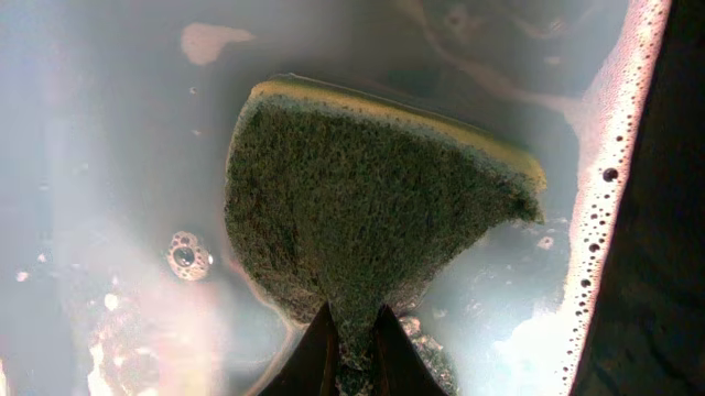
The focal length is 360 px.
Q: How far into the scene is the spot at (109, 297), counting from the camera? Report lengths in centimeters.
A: 10 centimeters
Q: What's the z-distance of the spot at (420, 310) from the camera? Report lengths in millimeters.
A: 104 millimeters
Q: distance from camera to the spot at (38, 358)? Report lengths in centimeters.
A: 11 centimeters
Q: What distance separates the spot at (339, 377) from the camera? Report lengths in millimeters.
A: 83 millimeters
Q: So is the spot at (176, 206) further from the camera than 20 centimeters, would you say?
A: no
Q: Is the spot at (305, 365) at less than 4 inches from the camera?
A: yes
